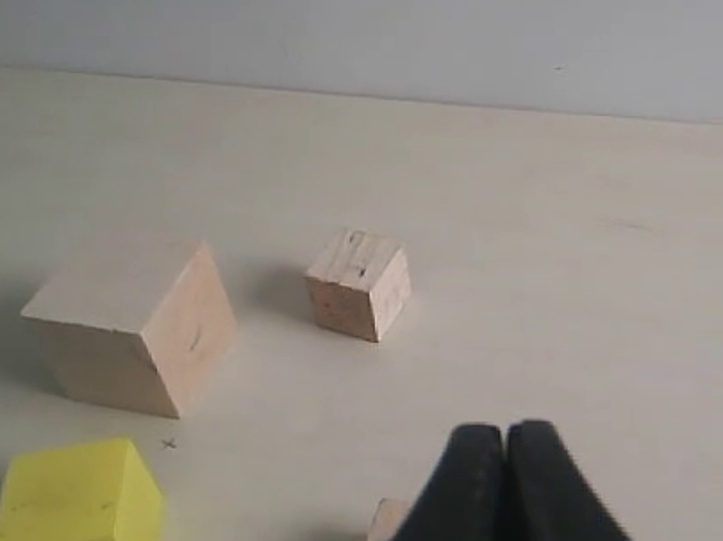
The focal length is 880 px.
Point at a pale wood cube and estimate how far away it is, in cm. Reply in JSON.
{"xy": [132, 322], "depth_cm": 49.8}
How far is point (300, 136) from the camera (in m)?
0.763
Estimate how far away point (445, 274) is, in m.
0.629
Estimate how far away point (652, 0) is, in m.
0.680
